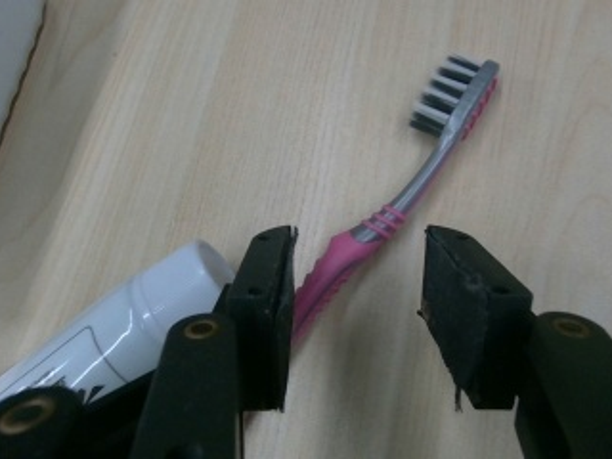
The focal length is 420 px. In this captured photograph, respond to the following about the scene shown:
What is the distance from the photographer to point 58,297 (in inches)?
5.64

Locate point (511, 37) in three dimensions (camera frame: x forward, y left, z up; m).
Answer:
(0.135, -0.069, 0.065)

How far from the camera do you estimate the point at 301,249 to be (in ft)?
0.43

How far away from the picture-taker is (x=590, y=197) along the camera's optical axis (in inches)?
4.56

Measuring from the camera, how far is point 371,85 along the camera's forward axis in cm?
14.1

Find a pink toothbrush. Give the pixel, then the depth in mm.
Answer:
(400,209), 121 mm

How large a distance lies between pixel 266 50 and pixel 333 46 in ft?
0.08

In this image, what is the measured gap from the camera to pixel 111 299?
108 millimetres

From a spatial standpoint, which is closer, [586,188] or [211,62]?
[586,188]

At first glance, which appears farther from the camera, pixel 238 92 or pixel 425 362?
pixel 238 92

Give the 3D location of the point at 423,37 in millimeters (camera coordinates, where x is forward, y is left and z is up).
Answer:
(142, -41, 67)

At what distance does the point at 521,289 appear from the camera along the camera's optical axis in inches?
2.64

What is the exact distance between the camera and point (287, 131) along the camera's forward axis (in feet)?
0.47

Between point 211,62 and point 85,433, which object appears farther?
point 211,62

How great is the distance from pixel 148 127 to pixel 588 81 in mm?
150

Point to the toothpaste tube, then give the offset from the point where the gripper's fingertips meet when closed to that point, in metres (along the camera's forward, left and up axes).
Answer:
(127, 310), offset (-0.009, 0.059, -0.013)

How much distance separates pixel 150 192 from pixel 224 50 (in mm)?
61

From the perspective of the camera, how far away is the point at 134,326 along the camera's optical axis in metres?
0.10
